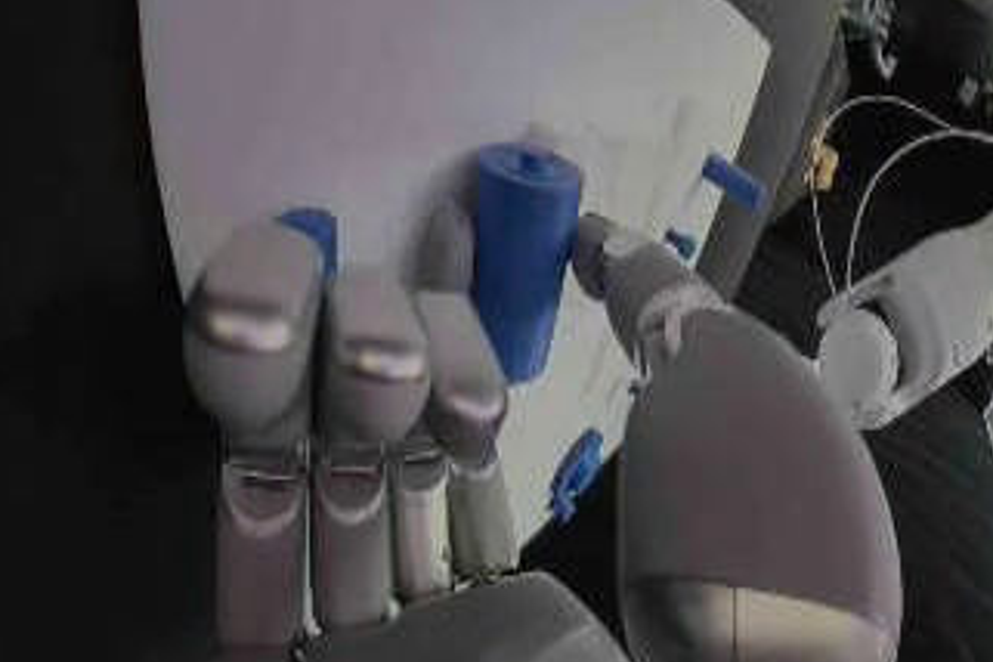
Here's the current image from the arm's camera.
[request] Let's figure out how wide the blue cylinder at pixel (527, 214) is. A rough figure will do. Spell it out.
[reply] twenty-eight millimetres
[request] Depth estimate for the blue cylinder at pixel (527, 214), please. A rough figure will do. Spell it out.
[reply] one hundred sixteen millimetres
